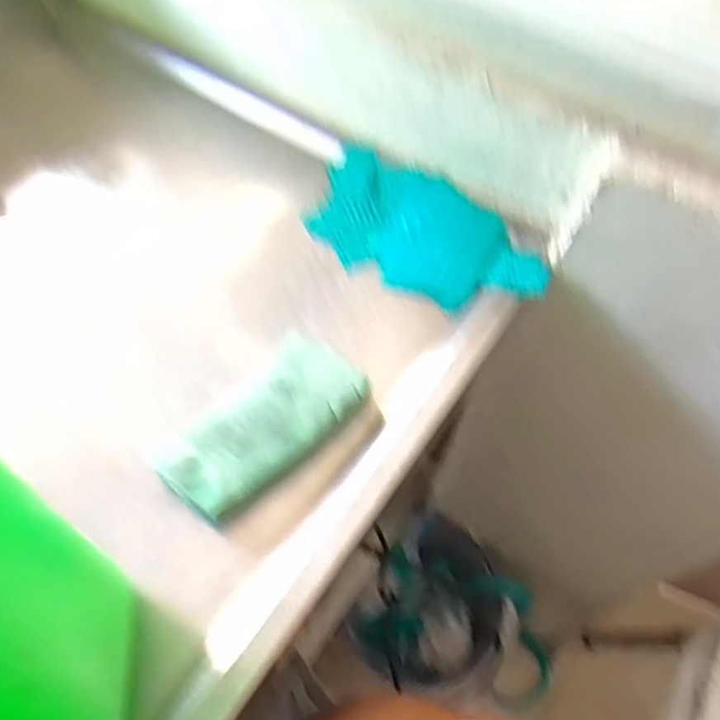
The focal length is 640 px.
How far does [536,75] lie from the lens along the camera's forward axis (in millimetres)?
453

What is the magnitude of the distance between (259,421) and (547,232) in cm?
29.2

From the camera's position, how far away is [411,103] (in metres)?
0.53

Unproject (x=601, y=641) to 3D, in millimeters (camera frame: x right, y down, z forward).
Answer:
(463, 539, 1223)

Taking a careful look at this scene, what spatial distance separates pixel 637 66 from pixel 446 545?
80.7cm

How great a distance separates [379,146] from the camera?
1.899ft

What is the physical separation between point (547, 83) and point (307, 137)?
232 mm

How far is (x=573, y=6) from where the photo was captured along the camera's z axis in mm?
419

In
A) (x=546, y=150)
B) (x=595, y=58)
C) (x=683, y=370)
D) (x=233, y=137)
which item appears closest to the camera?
(x=595, y=58)

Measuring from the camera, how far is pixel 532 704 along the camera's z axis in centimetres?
123.3

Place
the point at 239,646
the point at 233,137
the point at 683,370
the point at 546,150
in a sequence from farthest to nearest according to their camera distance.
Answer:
the point at 233,137 > the point at 683,370 > the point at 546,150 > the point at 239,646

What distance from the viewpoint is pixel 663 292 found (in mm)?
497

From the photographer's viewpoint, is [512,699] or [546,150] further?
[512,699]

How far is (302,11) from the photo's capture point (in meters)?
0.53

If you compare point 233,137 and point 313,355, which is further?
point 233,137

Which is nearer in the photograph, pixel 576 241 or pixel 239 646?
pixel 239 646

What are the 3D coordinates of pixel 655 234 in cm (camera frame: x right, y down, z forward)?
(21.1, -9.0, 46.0)

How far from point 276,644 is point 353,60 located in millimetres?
446

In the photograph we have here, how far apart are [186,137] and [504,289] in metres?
0.35

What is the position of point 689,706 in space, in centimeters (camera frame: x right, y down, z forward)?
(40.1, 42.1, 77.6)

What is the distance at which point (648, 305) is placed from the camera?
514mm

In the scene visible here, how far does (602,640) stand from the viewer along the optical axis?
4.012 feet
